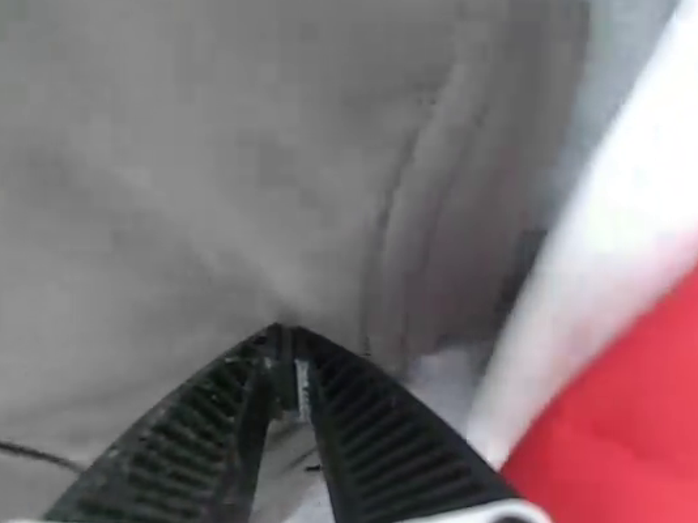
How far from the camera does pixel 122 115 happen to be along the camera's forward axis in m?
0.113

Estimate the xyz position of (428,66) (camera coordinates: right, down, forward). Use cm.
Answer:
(1.5, -3.6, 11.1)

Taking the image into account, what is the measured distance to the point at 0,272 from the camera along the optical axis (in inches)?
4.93

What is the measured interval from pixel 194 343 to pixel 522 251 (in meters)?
0.075

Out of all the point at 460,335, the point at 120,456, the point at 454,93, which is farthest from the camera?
the point at 460,335

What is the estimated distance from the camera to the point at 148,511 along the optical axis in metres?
0.080

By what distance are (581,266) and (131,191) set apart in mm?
87

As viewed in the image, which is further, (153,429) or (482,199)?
(482,199)

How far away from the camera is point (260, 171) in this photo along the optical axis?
119 millimetres

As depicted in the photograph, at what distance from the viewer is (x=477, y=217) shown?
0.403 ft

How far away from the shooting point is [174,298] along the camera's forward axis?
0.130 m

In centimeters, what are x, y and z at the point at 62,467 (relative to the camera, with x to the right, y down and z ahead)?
(-7.3, 5.3, 15.0)

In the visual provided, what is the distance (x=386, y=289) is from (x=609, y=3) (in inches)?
2.63

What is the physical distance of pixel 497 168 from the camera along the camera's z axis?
0.389 ft

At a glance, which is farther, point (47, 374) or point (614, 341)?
point (47, 374)

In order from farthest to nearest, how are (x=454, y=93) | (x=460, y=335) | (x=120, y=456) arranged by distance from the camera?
(x=460, y=335) > (x=454, y=93) > (x=120, y=456)

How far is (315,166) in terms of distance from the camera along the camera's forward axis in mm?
119

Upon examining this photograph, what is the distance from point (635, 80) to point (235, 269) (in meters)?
0.083

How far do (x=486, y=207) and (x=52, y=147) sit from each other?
87 millimetres

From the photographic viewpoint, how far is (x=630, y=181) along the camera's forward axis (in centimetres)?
9.6

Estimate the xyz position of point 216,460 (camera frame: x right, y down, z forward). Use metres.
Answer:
(-0.021, 0.031, 0.091)

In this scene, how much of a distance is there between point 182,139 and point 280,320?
44 mm

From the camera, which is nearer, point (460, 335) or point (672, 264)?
point (672, 264)
